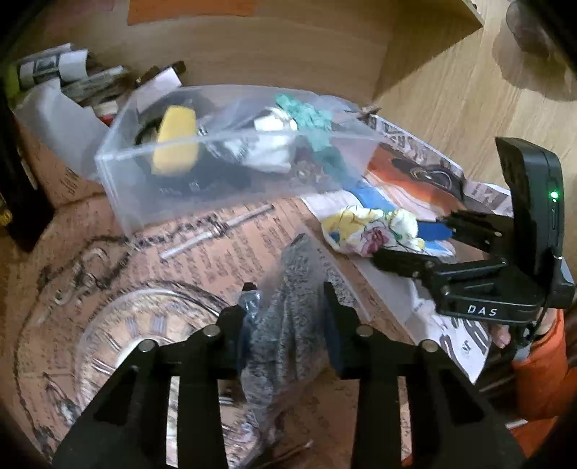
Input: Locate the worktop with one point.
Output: x=216, y=234
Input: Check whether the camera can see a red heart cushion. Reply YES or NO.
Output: NO.
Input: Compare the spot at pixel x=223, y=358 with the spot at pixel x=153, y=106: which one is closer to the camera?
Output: The spot at pixel x=223, y=358.
